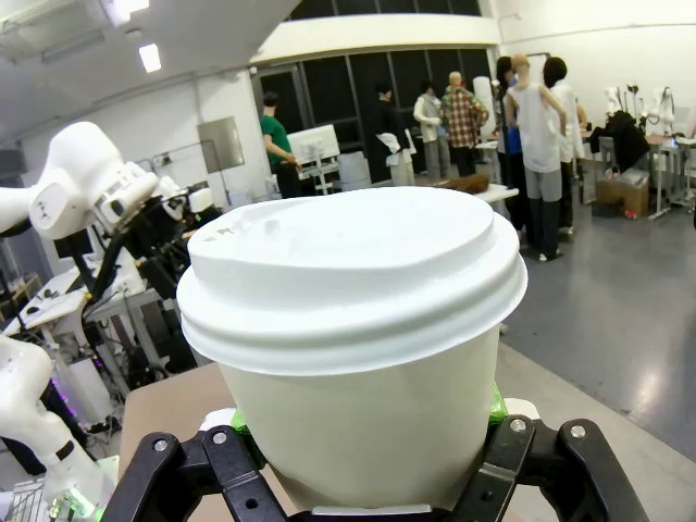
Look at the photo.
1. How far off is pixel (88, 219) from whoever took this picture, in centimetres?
50.0 centimetres.
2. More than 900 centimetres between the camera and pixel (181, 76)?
No.
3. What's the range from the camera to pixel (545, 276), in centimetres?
281.8 centimetres.
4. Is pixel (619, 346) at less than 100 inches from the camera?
Yes.
